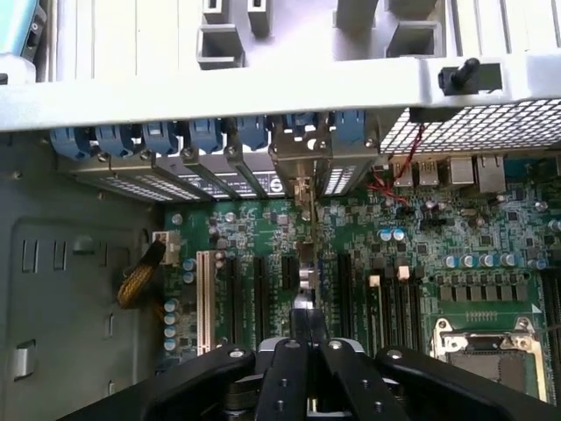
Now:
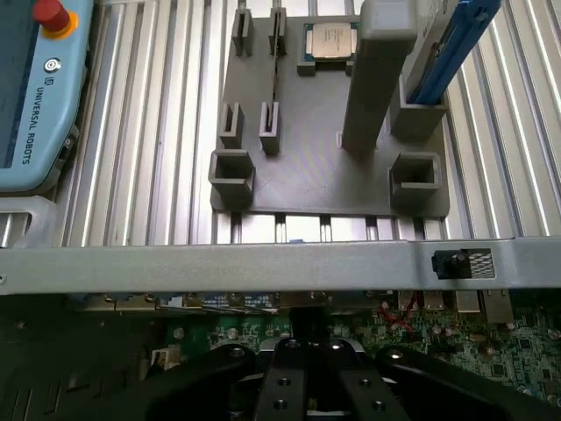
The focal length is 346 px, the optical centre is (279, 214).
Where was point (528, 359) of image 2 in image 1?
[513, 229]
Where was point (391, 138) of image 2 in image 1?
[389, 14]
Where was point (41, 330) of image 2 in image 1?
[38, 187]
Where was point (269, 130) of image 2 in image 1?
[258, 5]
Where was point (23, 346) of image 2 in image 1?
[21, 198]
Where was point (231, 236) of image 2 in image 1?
hidden
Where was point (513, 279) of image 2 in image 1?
[521, 92]
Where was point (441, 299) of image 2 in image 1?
[436, 174]
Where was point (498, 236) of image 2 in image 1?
hidden
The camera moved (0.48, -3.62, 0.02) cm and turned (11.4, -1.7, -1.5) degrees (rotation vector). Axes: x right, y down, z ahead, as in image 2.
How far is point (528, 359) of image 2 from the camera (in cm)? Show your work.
Match in image 1: (513, 229)
Lens distortion: small
Corrected for the turn = (513, 229) rotated by (-11.4, 1.7, 1.5) degrees = (535, 307)
Parallax in y = 307 - 359 = -52 px
Pixels from centre = 307 - 214 = 93 px
Depth = (focal length * move down - pixels from centre * move ahead) / parallax = (346 * (-3.62) - 93 * 0.02) / (-52) = (-1252.52 - 1.86) / (-52) = -1254.38 / (-52) = 24.1 cm
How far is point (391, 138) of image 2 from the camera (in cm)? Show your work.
Match in image 1: (389, 14)
Lens distortion: small
Corrected for the turn = (389, 14) rotated by (-11.4, 1.7, 1.5) degrees = (394, 99)
Parallax in y = 99 - 138 = -39 px
Pixels from centre = 99 - 214 = -115 px
Depth = (focal length * move down - pixels from centre * move ahead) / parallax = (346 * (-3.62) - (-115) * 0.02) / (-39) = (-1252.52 - (-2.3)) / (-39) = -1250.22 / (-39) = 32.1 cm
